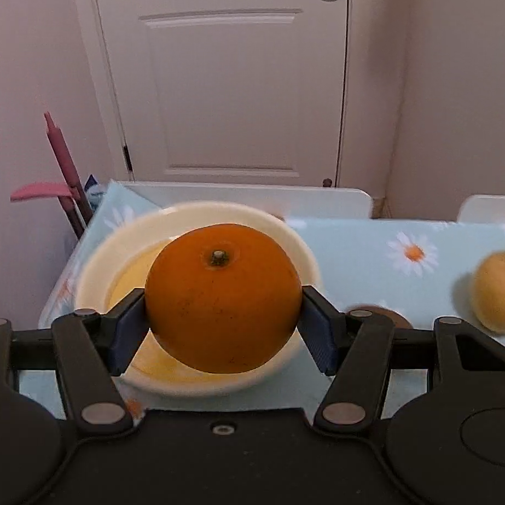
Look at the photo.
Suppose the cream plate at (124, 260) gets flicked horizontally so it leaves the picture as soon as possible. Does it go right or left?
left
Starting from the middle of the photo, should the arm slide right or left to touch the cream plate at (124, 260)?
left
